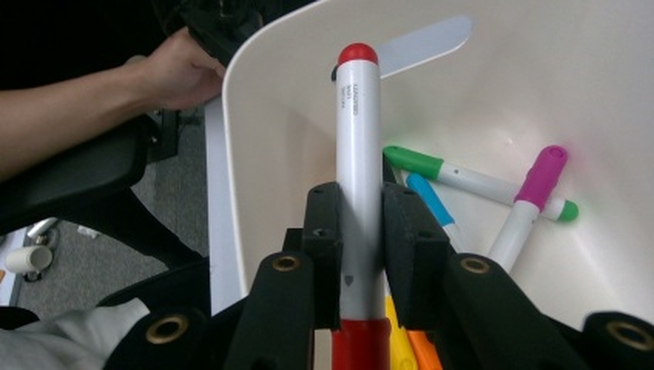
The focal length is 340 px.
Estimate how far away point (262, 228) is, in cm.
13.6
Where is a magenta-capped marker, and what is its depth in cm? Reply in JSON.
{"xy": [542, 179], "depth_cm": 20.8}
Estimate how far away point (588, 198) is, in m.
0.210
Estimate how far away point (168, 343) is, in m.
0.052
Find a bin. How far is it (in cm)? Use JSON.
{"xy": [543, 82], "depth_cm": 20.6}
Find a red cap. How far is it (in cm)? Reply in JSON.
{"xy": [357, 51], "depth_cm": 10.7}
